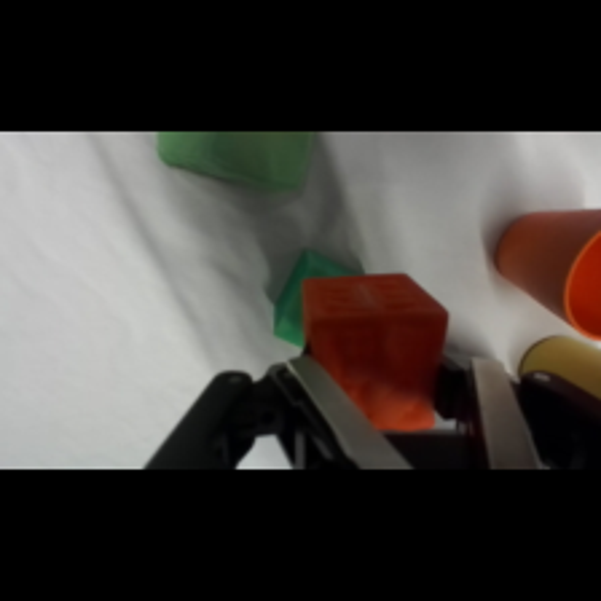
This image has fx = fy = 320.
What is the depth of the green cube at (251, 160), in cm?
20.3
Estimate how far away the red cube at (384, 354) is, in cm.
12.2
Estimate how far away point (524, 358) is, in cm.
29.5
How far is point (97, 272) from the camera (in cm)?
24.5
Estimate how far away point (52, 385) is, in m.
0.273
